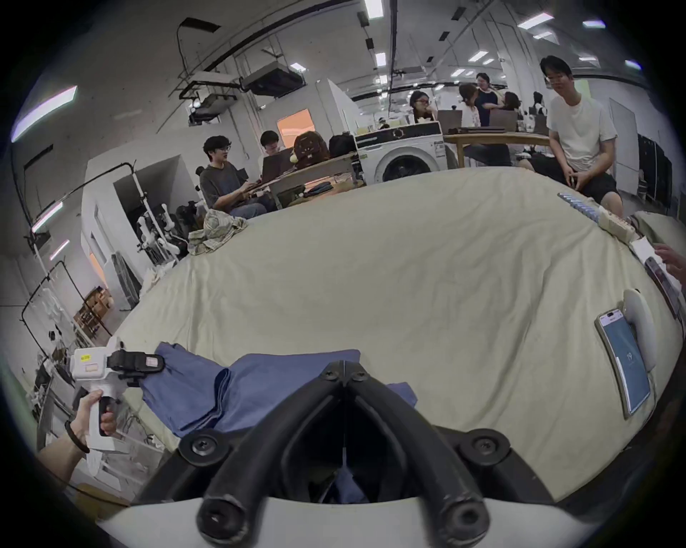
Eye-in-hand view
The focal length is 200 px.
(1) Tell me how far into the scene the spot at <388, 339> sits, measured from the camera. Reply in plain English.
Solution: 233 millimeters from the camera.
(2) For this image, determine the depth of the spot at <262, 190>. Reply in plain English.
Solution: I'd estimate 1507 millimeters.
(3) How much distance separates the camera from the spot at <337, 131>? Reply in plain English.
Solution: Maybe 4987 millimeters.
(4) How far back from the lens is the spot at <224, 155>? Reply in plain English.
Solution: Estimated at 1411 millimeters.
